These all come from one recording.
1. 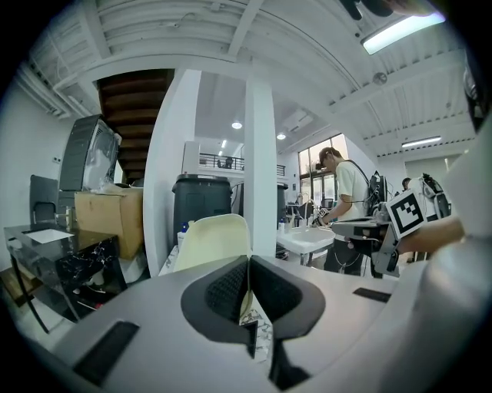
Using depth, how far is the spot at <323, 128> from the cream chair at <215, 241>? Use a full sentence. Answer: The distance of the spot at <323, 128> from the cream chair at <215, 241> is about 6.93 metres.
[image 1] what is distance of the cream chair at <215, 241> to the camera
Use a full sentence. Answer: The depth of the cream chair at <215, 241> is 0.14 metres.
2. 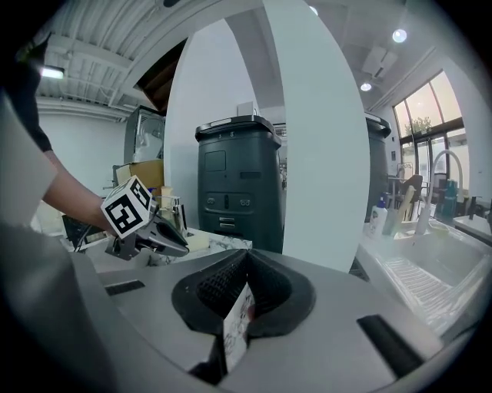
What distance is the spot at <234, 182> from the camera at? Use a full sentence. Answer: The spot at <234, 182> is at a depth of 0.67 metres.
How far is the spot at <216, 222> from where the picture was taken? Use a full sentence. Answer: The spot at <216, 222> is at a depth of 0.74 metres.
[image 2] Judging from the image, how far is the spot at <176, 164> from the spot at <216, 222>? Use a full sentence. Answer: Between the spot at <176, 164> and the spot at <216, 222>, the distance is 0.53 metres.
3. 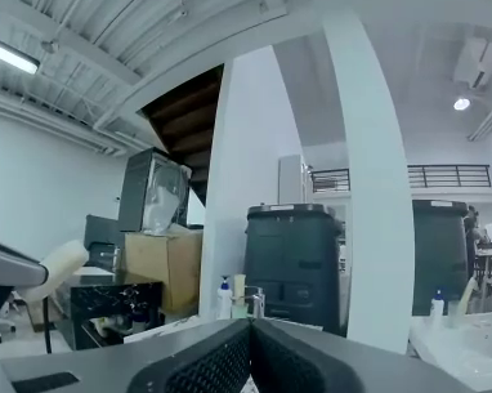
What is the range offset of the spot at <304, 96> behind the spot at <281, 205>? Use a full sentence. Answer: Taking the spot at <281, 205> as the reference, the spot at <304, 96> is farther away by 3.19 metres.
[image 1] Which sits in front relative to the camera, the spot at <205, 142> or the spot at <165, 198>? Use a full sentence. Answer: Of the spot at <205, 142> and the spot at <165, 198>, nearest the camera position is the spot at <165, 198>.
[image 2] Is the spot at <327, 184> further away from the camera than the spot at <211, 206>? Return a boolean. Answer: false
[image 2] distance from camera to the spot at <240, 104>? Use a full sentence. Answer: The distance from the camera to the spot at <240, 104> is 1.68 metres.
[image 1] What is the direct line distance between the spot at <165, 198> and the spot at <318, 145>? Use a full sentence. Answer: The Euclidean distance from the spot at <165, 198> to the spot at <318, 145> measures 7.16 metres.
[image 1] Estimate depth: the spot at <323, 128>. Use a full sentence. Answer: The picture puts the spot at <323, 128> at a depth of 4.70 metres.
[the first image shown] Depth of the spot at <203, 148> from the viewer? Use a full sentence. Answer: From the look of it, the spot at <203, 148> is 5.86 metres from the camera.
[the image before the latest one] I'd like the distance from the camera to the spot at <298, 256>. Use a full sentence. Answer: Measured from the camera, the spot at <298, 256> is 0.29 metres away.
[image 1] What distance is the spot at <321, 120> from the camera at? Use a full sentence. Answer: Relative to the camera, the spot at <321, 120> sits at a depth of 4.39 metres.
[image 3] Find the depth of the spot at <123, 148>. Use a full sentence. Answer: The camera sees the spot at <123, 148> at a depth of 3.24 metres.
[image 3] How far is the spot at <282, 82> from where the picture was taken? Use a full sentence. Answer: The z-distance from the camera to the spot at <282, 82> is 3.15 metres.
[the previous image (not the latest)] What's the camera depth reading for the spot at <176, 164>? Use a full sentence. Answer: From the lens, the spot at <176, 164> is about 0.78 metres away.
